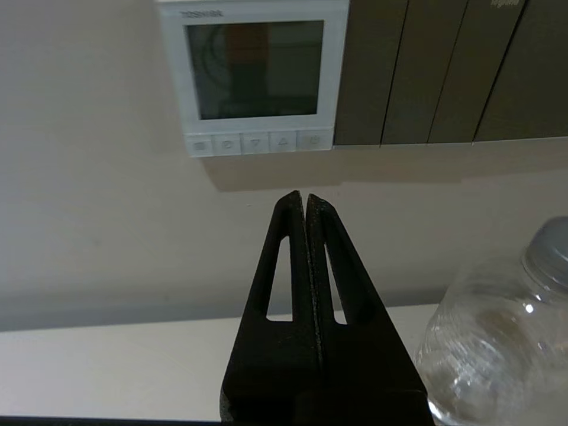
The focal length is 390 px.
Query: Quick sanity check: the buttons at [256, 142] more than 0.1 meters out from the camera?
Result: Yes.
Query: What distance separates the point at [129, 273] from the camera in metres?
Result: 0.336
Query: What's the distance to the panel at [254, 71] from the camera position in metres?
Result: 0.198
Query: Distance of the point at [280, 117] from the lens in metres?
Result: 0.218
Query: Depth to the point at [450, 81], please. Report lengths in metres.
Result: 0.213
